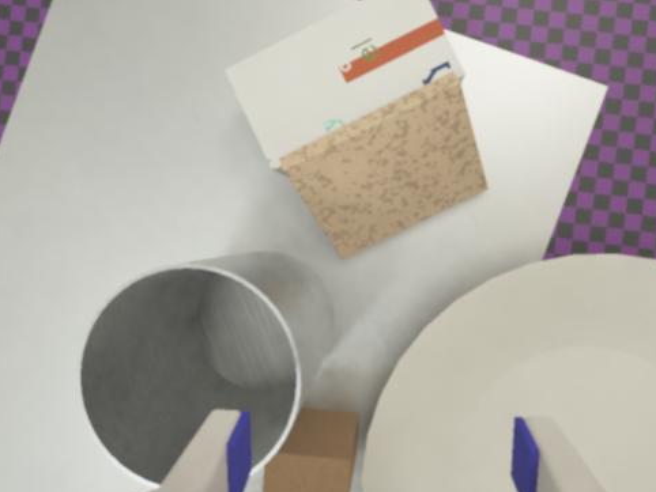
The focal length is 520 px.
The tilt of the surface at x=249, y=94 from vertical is 90°.
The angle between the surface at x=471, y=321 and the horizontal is 26°.
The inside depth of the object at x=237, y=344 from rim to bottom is 10.4 centimeters.
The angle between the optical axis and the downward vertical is 8°.
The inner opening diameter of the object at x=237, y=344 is 7.8 centimeters.
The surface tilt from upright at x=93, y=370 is 0°.
